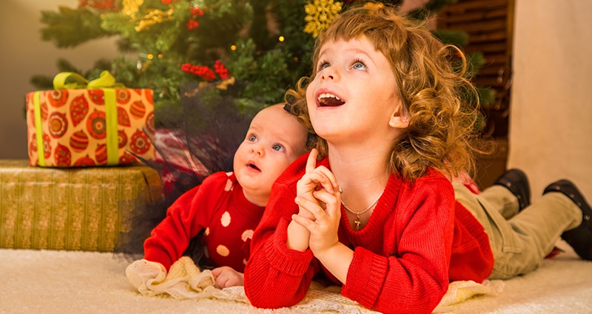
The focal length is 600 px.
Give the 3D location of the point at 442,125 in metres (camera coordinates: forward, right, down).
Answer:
(1.08, 0.26, -0.06)

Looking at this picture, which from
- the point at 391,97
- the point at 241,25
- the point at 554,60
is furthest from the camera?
the point at 554,60

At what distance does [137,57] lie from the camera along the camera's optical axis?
2.65 metres

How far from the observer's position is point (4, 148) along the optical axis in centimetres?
258

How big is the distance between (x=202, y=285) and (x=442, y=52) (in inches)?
24.8

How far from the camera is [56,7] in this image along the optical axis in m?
2.58

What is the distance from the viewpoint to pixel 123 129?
5.19 ft

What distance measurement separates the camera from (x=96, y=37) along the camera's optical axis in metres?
2.16

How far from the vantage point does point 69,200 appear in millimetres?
1540

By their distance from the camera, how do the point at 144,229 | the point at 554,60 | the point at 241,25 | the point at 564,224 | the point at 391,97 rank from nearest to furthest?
the point at 391,97 → the point at 144,229 → the point at 564,224 → the point at 241,25 → the point at 554,60

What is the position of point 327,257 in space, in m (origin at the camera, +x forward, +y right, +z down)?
(0.95, 0.05, 0.16)

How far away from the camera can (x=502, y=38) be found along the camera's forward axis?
304cm

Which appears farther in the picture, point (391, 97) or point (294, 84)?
point (294, 84)

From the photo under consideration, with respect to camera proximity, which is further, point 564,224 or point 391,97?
point 564,224

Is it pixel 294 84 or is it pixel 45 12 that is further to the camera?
pixel 45 12

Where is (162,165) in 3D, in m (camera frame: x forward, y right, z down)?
(1.36, -0.30, 0.02)

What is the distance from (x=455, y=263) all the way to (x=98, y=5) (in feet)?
5.07

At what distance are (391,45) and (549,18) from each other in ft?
6.33

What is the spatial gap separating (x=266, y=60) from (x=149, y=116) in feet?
1.24

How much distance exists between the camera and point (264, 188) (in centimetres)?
117

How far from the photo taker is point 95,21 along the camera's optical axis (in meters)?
2.10

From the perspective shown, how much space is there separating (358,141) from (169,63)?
106cm

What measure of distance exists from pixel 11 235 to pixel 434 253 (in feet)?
3.74
